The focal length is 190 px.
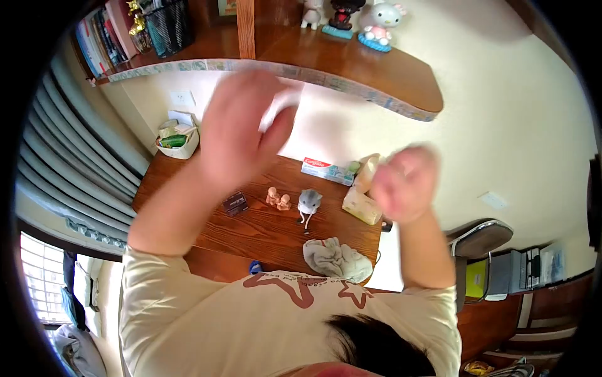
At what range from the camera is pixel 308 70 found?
0.190 metres

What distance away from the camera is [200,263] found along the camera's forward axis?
124.8 centimetres

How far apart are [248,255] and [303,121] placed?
1.603 ft

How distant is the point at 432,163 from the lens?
17.2cm

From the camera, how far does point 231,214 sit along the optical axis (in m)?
0.649

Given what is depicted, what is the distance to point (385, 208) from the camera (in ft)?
0.724

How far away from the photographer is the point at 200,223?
0.219m

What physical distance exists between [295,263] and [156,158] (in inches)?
31.60

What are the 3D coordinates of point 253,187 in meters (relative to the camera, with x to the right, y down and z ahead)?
(-0.216, -0.052, 0.712)

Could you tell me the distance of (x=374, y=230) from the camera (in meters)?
0.707

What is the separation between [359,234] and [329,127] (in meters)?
0.398

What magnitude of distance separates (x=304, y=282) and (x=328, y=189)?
459 mm

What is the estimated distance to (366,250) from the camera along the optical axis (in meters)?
0.689

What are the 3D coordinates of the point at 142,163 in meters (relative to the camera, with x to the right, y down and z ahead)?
(-0.833, -0.184, 0.666)

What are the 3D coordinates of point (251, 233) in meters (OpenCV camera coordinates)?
(-0.206, 0.112, 0.643)

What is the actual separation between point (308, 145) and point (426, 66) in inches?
20.16

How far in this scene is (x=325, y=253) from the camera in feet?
2.045
